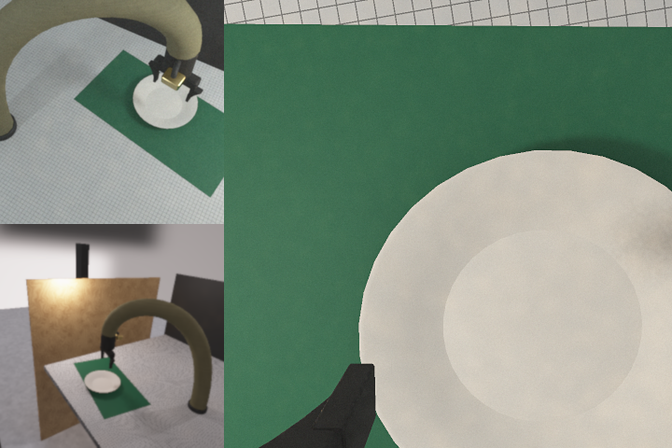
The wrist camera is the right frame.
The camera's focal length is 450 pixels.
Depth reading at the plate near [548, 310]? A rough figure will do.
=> Approximately 25 centimetres.
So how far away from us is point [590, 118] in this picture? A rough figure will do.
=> Approximately 24 centimetres.
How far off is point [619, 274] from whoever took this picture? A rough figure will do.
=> Somewhere near 24 centimetres.
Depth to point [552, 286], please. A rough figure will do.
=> Approximately 25 centimetres.
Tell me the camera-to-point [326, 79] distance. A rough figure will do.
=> Around 25 centimetres.
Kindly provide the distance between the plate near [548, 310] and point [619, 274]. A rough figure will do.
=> roughly 4 centimetres
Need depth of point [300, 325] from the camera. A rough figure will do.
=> It's 26 centimetres away.
